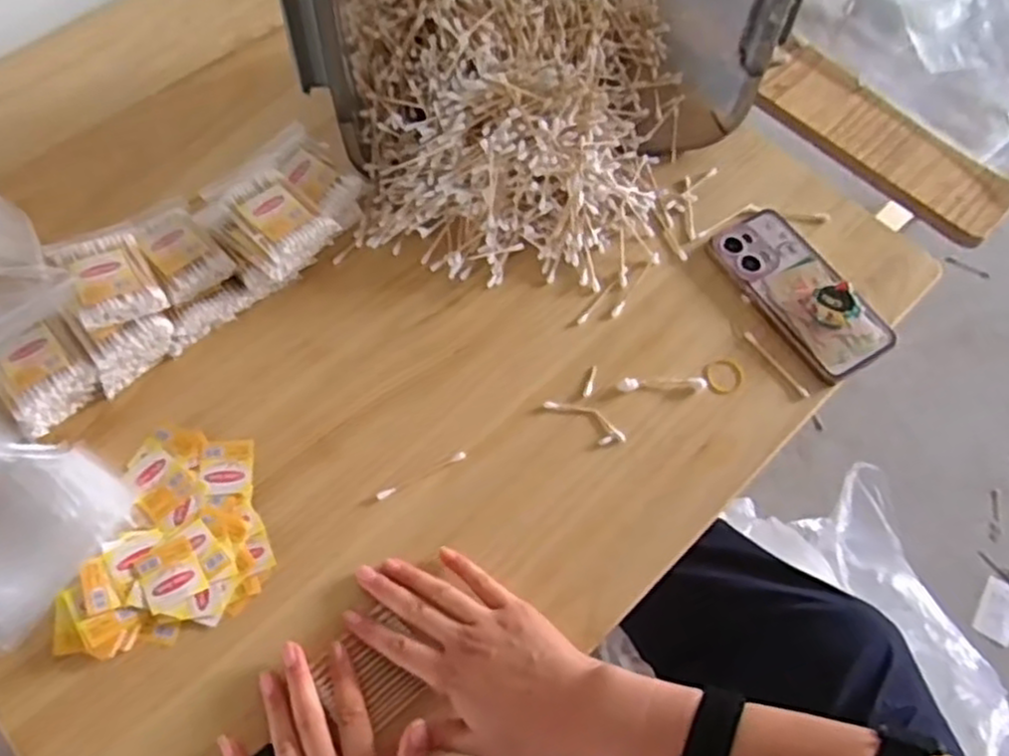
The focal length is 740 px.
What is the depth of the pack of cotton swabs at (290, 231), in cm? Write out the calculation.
Opposite edges: (236, 202), (303, 269)
True size across the view ≈ 7.6 cm
Apparent size = √((303 − 236)² + (269 − 202)²) = 95 px
Depth = focal length × true size / apparent size = 740 × 7.6 / 95 = 59.2 cm
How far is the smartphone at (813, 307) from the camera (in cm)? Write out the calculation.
Opposite edges: (735, 221), (868, 365)
True size across the view ≈ 16.7 cm
Apparent size = √((868 − 735)² + (365 − 221)²) = 196 px
Depth = focal length × true size / apparent size = 740 × 16.7 / 196 = 63.1 cm
